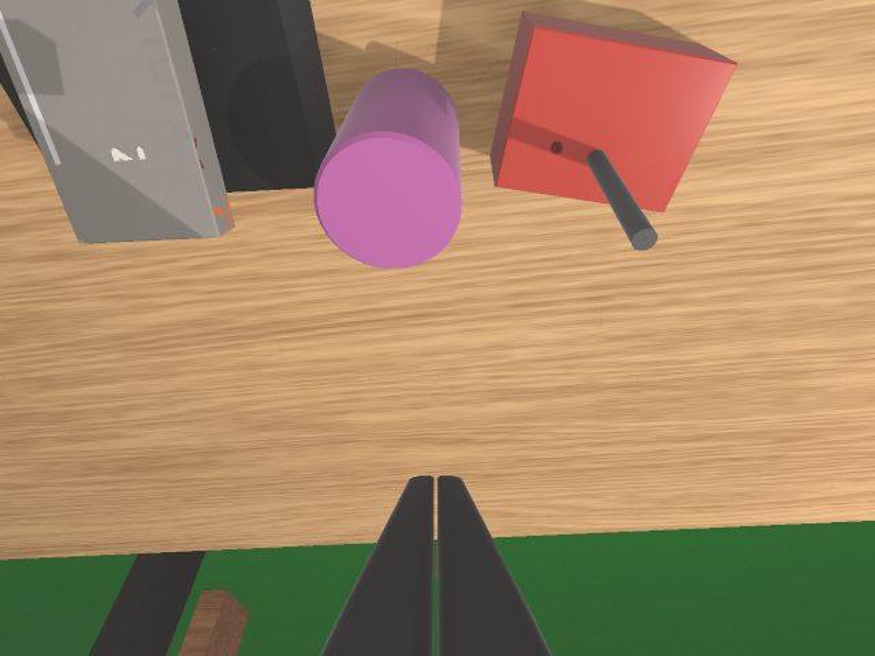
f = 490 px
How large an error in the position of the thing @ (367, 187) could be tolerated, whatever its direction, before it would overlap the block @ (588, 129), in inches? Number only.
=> 0.6
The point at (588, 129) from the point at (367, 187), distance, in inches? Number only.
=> 3.1
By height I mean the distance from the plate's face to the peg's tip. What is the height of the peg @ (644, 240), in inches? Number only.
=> 2.1
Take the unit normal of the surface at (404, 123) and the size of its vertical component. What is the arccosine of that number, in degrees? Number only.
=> 90
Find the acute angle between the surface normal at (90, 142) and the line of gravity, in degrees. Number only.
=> 13
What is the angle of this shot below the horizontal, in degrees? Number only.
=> 50
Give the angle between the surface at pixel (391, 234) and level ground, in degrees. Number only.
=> 0
